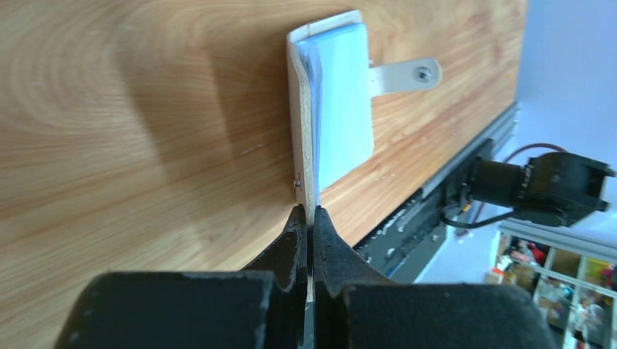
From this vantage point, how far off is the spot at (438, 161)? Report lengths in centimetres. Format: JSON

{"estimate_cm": 38.1}

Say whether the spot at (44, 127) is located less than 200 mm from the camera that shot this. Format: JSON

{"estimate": true}

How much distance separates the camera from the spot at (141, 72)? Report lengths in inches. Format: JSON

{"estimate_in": 4.8}

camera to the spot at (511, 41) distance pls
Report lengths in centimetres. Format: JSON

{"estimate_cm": 51.5}

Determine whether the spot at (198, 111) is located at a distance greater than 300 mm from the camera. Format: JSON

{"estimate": false}

